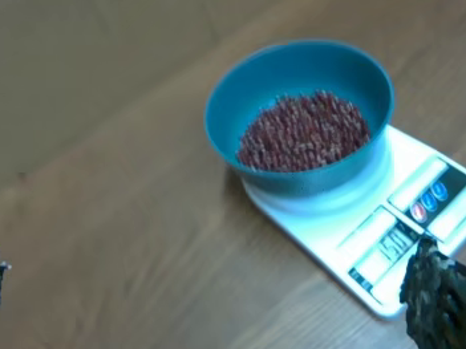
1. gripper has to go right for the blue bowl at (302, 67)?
Yes.
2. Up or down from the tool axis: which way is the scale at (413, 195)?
Down.
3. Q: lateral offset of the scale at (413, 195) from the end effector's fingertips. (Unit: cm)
Right 18.4 cm.
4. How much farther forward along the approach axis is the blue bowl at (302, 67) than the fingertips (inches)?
Approx. 14.2 in.
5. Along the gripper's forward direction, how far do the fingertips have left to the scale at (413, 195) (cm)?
Approx. 23.9 cm.
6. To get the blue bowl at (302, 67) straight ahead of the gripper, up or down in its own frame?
Down.
